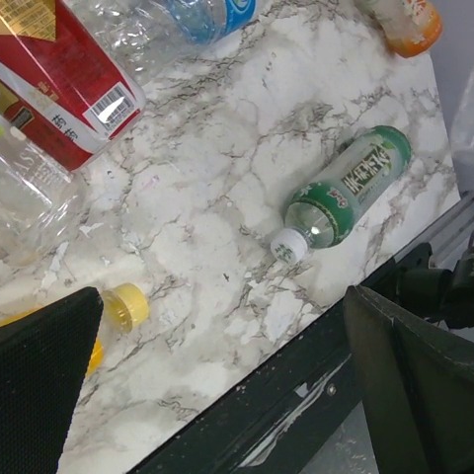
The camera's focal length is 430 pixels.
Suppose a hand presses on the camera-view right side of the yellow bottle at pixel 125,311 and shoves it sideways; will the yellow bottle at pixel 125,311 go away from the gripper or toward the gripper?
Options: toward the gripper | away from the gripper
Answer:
away from the gripper
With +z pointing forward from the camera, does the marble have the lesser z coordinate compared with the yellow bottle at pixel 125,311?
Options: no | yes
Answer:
no
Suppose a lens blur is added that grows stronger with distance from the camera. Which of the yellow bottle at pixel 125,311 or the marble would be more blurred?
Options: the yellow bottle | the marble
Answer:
the marble
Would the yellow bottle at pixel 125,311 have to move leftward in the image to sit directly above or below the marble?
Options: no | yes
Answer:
no
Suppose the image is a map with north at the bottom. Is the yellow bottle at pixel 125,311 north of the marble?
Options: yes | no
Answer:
yes
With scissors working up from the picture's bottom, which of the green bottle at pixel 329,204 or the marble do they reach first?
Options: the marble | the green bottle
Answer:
the green bottle
